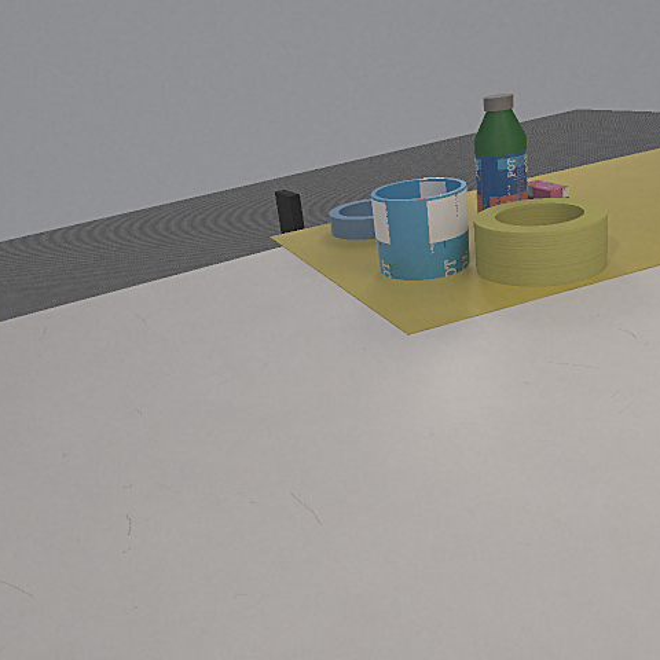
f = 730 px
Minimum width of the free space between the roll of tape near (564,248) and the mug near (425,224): 0.8 cm
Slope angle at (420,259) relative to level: 88°
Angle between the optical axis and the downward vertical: 68°
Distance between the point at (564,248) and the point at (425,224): 12.1 cm
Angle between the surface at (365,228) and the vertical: 0°
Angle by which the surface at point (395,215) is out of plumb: 0°
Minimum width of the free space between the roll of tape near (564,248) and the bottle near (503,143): 5.9 cm
